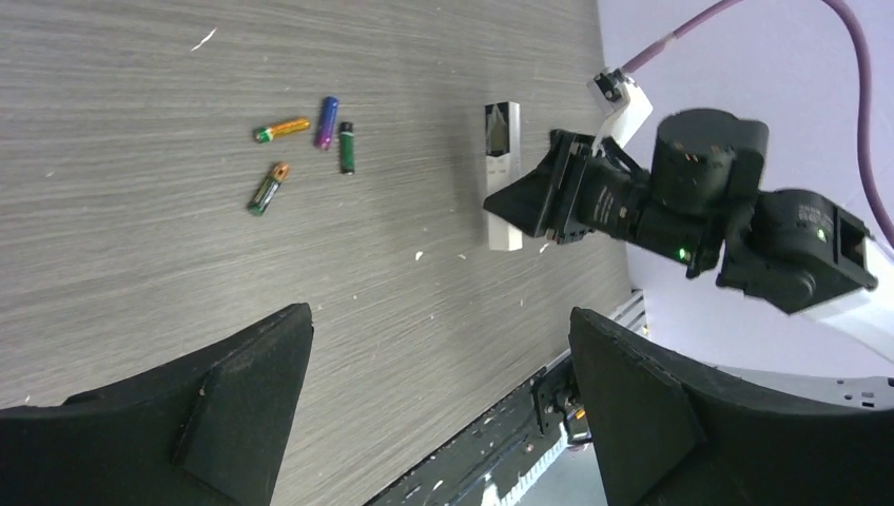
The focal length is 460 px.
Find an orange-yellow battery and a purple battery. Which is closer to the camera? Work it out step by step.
Orange-yellow battery: at (268, 132), depth ≈ 32.3 cm
Purple battery: at (330, 104), depth ≈ 36.4 cm
Compare the depths: 32.3 < 36.4
Closer: orange-yellow battery
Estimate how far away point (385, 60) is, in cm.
41.8
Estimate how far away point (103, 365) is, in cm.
25.6
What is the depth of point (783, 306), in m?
0.328
